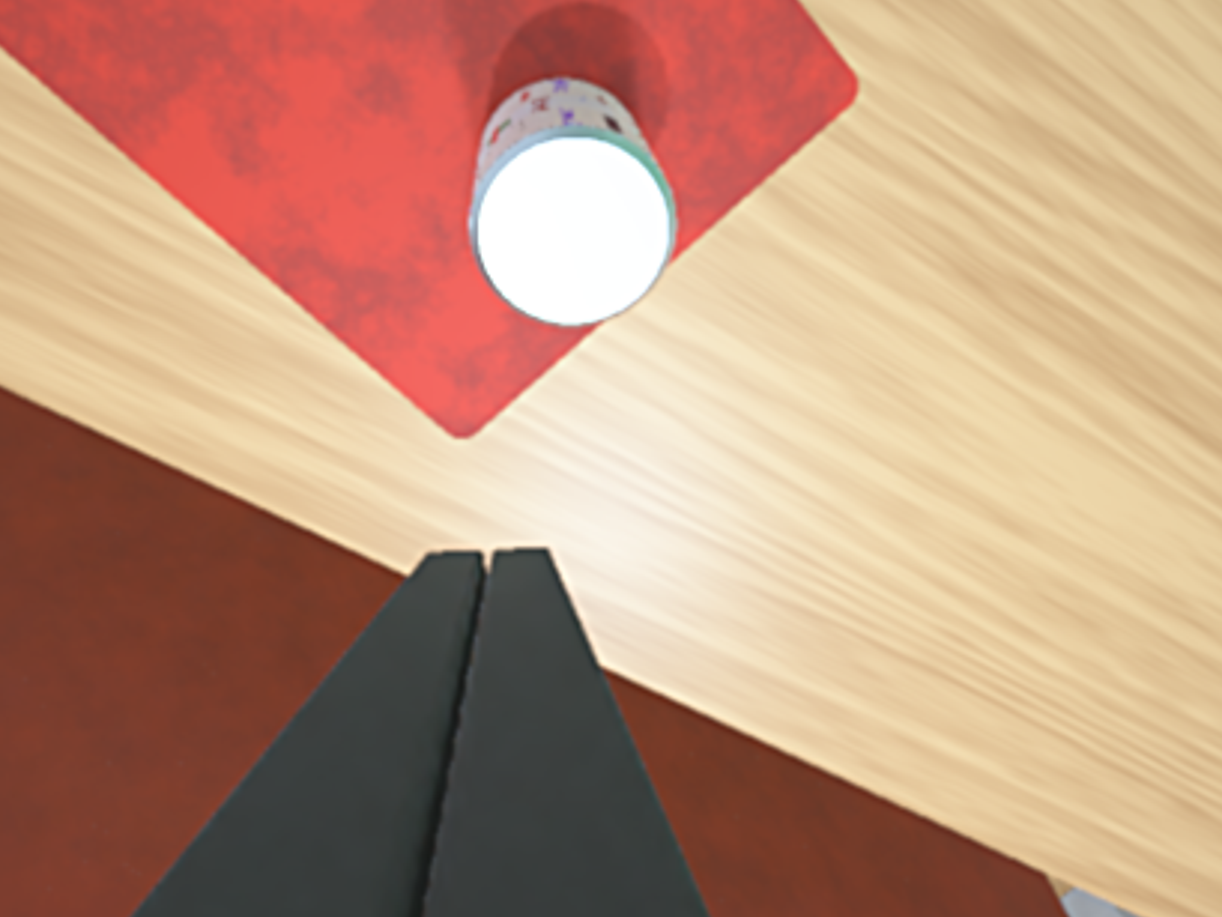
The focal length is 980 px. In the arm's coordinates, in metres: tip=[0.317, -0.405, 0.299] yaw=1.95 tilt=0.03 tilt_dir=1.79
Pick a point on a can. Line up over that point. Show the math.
Can: pixel (569, 207)
Going straight down, the gripper lands at: (509, 80)
Offset right in the image ≈ 0.020 m
Offset up in the image ≈ -0.027 m
Image right, in the arm's axes = (cos(yaw), sin(yaw)) = (cos(1.95), sin(1.95)) = (-0.370, 0.929)
Image up, in the arm's axes = (-sin(yaw), cos(yaw)) = (-0.929, -0.370)
Move = offset right * image right + offset up * image up = 0.020 * (-0.370, 0.929) + (-0.027) * (-0.929, -0.370) = (0.018, 0.029) m
New position = tip + move = (0.317, -0.405) + (0.018, 0.029) = (0.335, -0.376) m
Length of the move = sqrt(0.018^2 + 0.029^2) = 0.034 m
Already lined up (within 0.02 m)? 0.034 >= 0.02, so no
